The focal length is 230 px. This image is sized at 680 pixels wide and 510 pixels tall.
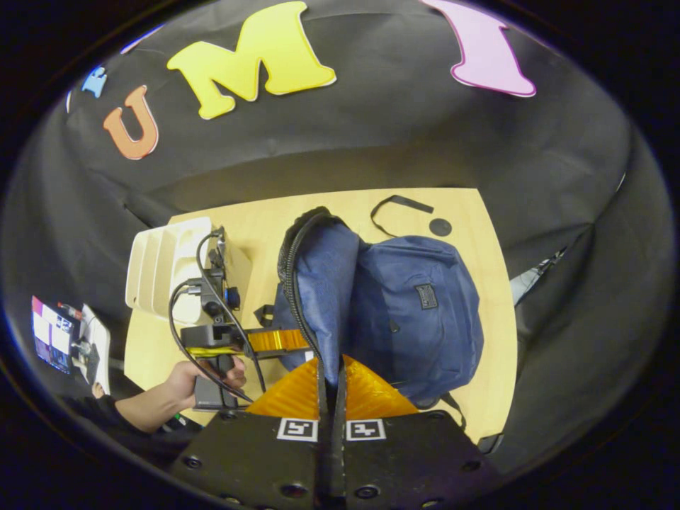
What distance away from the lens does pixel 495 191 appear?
0.507 m

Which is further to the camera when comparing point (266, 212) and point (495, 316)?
point (266, 212)

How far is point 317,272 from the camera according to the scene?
0.149 metres

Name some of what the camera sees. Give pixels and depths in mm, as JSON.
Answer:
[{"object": "small black disc", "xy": [440, 227], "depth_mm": 510}, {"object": "loose black strap", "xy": [418, 205], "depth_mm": 557}, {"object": "schoolbag", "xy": [419, 311], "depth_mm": 378}, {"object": "white bookshelf", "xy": [164, 262], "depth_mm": 454}]

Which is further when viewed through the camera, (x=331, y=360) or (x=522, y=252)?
(x=522, y=252)

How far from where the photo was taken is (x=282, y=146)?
1.603ft

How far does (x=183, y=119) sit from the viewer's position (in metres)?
0.396

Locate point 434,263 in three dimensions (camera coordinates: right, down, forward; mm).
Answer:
(180, 18, 410)

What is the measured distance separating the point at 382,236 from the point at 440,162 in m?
0.257

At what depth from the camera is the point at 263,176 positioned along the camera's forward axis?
1.900ft

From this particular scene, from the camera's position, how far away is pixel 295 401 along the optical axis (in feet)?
0.281

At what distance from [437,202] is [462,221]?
9.1 cm

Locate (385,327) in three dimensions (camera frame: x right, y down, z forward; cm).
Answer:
(7.9, 14.0, 36.8)

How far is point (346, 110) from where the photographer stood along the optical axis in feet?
1.276

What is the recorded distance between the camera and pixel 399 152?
0.471 m

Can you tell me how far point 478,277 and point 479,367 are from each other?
0.699 feet

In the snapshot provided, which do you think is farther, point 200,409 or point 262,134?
point 262,134

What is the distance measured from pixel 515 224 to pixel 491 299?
36.1cm
